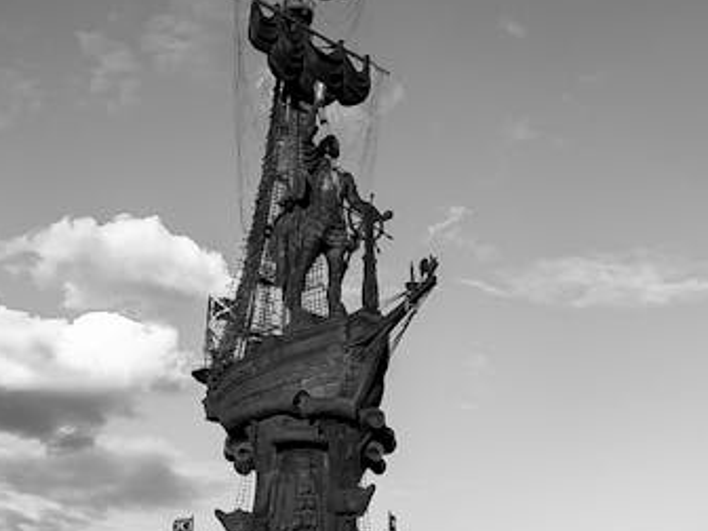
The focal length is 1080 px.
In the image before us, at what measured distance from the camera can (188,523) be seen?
240 feet

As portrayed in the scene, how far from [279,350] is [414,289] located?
9.03m

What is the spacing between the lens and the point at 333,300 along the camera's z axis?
68805mm

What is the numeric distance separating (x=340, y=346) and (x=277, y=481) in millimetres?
8812

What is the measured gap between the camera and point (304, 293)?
72368 mm

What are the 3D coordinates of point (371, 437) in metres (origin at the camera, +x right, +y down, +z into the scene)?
(1.05, 10.55, 65.86)

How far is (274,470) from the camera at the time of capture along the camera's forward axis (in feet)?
209

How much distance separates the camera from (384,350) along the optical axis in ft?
213

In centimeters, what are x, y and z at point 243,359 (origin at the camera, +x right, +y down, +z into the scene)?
(-711, 602, 6858)

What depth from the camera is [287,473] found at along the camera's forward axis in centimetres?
6291

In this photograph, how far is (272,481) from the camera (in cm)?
6340

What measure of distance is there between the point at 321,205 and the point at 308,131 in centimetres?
710

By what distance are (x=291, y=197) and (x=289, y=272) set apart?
5.21 meters

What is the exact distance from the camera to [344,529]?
61594 millimetres

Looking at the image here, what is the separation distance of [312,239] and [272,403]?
483 inches

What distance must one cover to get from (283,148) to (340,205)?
8.73m

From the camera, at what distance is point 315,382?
63.9 metres

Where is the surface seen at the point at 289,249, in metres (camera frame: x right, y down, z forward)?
(-4.35, -0.99, 72.25)
